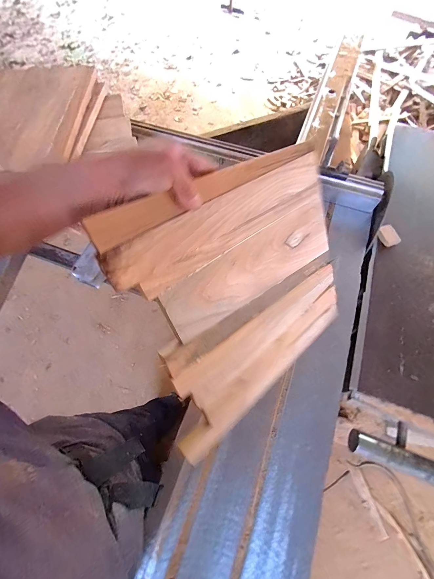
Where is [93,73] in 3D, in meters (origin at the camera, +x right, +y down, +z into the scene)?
(-0.360, -0.633, 0.748)

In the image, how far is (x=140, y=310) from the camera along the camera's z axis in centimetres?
157.1

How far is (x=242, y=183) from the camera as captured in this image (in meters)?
0.37

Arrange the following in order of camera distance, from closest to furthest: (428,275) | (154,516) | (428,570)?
(154,516)
(428,275)
(428,570)

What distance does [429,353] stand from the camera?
1.970 ft

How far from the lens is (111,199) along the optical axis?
0.28m

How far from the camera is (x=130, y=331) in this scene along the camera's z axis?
1.53 m

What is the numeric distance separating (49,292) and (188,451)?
1.60 meters

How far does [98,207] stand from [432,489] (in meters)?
1.72

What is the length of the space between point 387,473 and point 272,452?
111.6 cm

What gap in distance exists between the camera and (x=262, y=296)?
0.45 m

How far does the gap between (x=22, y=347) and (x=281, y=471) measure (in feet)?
5.26

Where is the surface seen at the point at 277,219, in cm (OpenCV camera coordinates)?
(10.2, -11.7, 42.8)

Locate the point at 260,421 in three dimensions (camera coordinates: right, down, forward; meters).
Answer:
(0.093, 0.281, 0.543)

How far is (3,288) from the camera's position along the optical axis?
72.2 cm

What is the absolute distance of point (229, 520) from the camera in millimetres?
479

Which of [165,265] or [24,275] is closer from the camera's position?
[165,265]

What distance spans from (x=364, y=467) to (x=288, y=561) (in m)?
0.99

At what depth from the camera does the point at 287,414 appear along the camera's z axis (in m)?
0.55

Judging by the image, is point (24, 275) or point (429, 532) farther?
point (24, 275)

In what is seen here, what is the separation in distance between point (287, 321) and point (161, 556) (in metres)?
0.48

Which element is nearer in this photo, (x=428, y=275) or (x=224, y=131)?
(x=428, y=275)

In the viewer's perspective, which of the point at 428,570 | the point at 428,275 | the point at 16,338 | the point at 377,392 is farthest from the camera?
the point at 16,338
